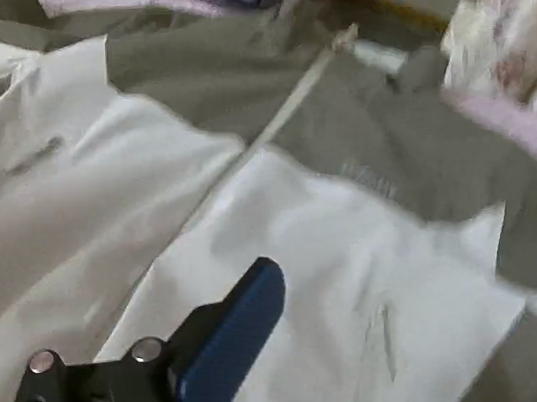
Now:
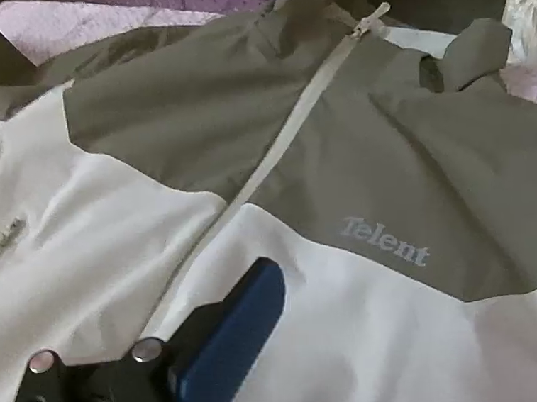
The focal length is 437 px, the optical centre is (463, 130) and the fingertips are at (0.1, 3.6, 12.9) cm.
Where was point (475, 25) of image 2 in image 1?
[424, 50]
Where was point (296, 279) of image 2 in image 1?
[307, 199]
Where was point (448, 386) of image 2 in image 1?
[411, 273]
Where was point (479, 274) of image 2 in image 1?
[430, 208]
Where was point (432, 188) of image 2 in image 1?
[397, 152]
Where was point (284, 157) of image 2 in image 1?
[289, 120]
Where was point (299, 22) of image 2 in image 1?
[300, 29]
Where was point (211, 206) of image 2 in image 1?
[234, 146]
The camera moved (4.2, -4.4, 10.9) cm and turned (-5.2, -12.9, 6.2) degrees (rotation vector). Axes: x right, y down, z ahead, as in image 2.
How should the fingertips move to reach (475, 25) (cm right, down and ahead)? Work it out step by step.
In image 1: (424, 50)
Lens distortion: small
Corrected for the turn = (424, 50) rotated by (5.2, 12.9, -6.2) degrees = (512, 7)
Parallax in x = 512 − 475 = 37 px
Pixels from centre = 512 − 463 = 49 px
Depth = (focal length × move right − pixels from centre × move ahead) ÷ parallax = (437 × 4.2 − 49 × 10.9) ÷ 37 = (1835.4 − 534.1) ÷ 37 = 1301.3 ÷ 37 = 35.2 cm
Right of the camera ≈ 1.0 cm
Down from the camera ≈ -8.7 cm
From the fingertips = (right, down, depth) − fingertips = (1.0, -8.7, 35.2) − (0.1, 3.6, 12.9) = (0.9, -12.3, 22.3) cm
Between the fingers? no
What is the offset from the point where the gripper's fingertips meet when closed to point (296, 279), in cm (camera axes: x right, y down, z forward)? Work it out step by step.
In image 1: (307, 199)
Lens distortion: significant, but it mostly cancels in the depth
Corrected for the turn = (307, 199) rotated by (5.2, 12.9, -6.2) degrees = (418, 167)
Parallax in x = 418 − 296 = 122 px
Pixels from centre = 418 − 463 = -45 px
Depth = (focal length × move right − pixels from centre × move ahead) ÷ parallax = (437 × 4.2 − (-45) × 10.9) ÷ 122 = (1835.4 − (-490.5)) ÷ 122 = 2325.9 ÷ 122 = 19.1 cm
Right of the camera ≈ -8.1 cm
Down from the camera ≈ 7.2 cm
From the fingertips = (right, down, depth) − fingertips = (-8.1, 7.2, 19.1) − (0.1, 3.6, 12.9) = (-8.2, 3.6, 6.2) cm
Between the fingers? no
